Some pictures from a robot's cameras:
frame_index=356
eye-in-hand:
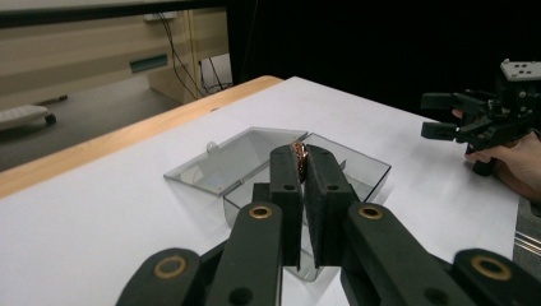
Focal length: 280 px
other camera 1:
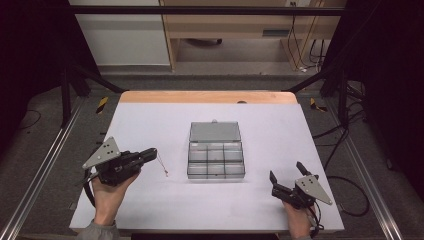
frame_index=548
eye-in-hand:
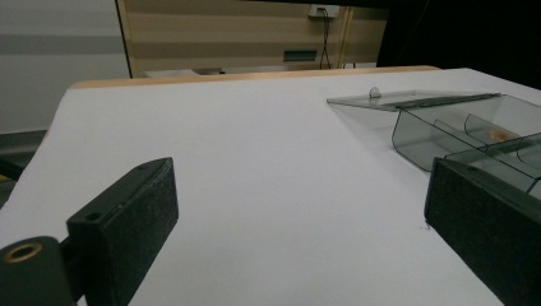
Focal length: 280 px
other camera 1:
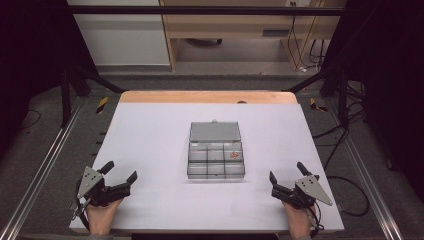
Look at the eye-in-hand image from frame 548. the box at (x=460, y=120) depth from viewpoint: 0.328m
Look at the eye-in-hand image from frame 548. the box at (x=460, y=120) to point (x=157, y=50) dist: 1.261m
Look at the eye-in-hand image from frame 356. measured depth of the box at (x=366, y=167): 0.373m
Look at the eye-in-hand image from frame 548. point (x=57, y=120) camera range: 0.293m
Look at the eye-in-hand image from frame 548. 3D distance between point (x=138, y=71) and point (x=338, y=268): 1.359m
